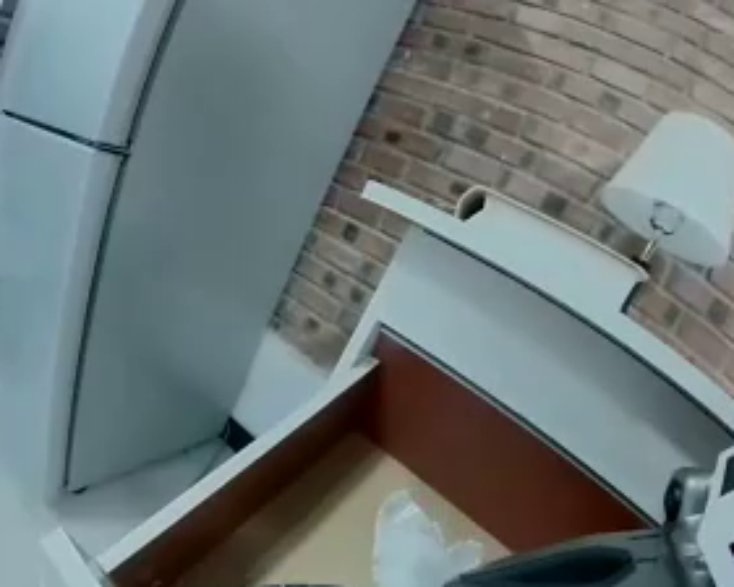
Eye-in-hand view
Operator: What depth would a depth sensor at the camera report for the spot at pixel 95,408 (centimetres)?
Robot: 55.6
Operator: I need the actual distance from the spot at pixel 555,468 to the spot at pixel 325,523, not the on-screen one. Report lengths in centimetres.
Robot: 19.8
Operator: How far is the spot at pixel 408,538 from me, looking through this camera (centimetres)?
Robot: 18.7
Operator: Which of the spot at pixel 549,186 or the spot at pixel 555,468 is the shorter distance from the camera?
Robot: spot at pixel 555,468
